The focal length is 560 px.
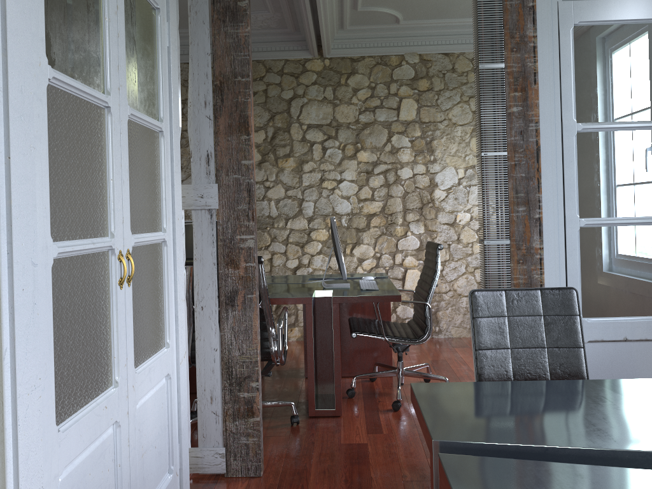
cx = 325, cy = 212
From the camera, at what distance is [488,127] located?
8.32ft

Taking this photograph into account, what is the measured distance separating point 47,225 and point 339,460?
206 centimetres

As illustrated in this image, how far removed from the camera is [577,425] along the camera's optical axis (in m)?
1.48

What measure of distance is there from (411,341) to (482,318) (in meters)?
1.42

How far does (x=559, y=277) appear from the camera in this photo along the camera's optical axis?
2.54m

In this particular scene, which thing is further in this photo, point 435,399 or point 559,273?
point 559,273

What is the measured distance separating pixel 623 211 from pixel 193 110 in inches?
80.4

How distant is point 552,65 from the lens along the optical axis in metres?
2.55

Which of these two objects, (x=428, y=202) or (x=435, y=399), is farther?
(x=428, y=202)

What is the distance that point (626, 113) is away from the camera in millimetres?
2549

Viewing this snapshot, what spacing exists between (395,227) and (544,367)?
337cm

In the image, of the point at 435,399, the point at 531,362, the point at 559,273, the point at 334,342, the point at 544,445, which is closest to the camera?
the point at 544,445

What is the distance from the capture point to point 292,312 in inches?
218

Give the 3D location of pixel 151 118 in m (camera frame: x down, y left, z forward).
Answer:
(-0.36, 0.66, 2.13)

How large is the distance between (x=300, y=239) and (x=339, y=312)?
7.12ft

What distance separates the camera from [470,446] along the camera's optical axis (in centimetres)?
140

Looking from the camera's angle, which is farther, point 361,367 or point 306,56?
point 306,56

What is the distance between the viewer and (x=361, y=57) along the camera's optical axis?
553 cm

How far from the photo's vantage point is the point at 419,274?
5506 mm

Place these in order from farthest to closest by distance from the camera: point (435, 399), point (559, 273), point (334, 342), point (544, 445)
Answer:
1. point (334, 342)
2. point (559, 273)
3. point (435, 399)
4. point (544, 445)

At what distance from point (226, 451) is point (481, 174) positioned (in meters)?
1.76

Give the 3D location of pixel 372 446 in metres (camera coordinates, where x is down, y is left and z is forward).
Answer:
(1.24, -0.24, 2.99)

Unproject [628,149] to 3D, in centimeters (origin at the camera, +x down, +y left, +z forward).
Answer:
(-29, -137, 255)
